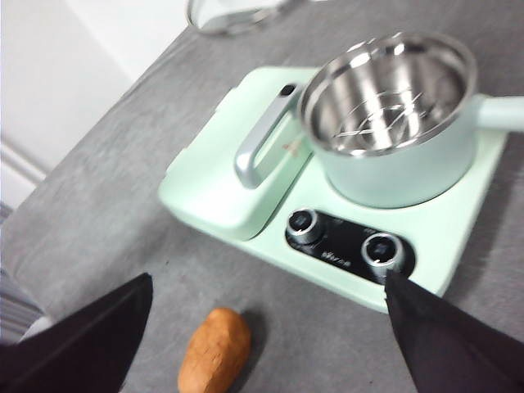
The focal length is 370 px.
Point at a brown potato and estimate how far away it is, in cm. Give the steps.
Position in the image: (219, 347)
Edge pixels: (188, 345), (244, 364)
Size in the image = sqrt((244 - 188)^2 + (364 - 345)^2) = 59 px
Real size: about 6.0 cm
Depth = focal length * real size / size in the image = 370 * 6.0 / 59 = 37.6 cm
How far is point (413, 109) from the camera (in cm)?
36.6
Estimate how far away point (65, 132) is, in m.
1.258
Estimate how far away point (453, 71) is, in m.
0.318
